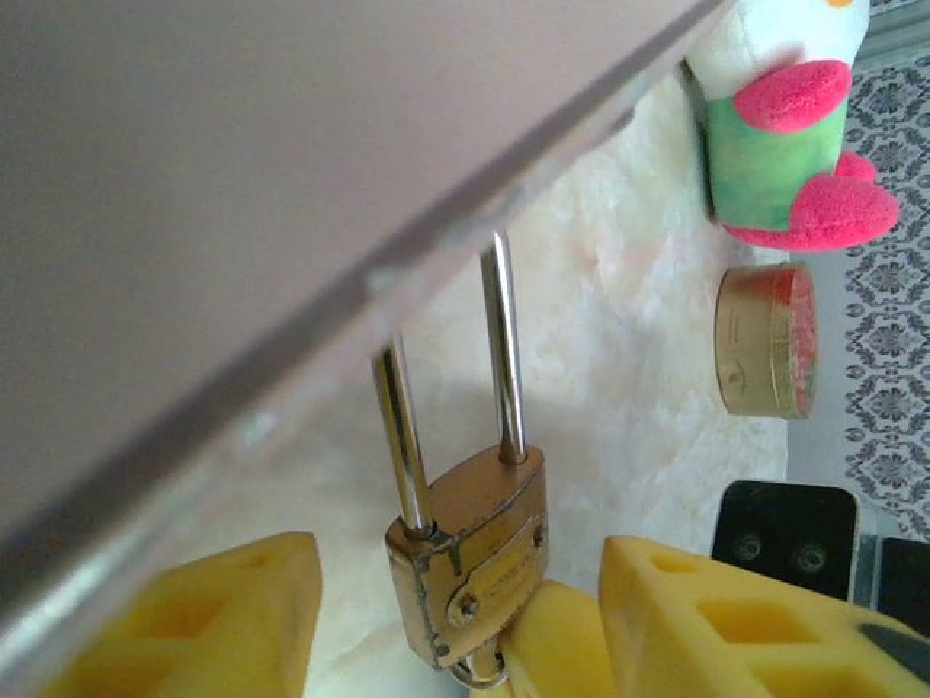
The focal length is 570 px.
In the wrist camera view, aligning the jaws with the key at (480, 672) takes a move of 0.4 cm right and 3.0 cm down.
In the wrist camera view, aligning the jaws with the small brass padlock at (472, 553) takes a move of 0.2 cm right and 0.1 cm up.
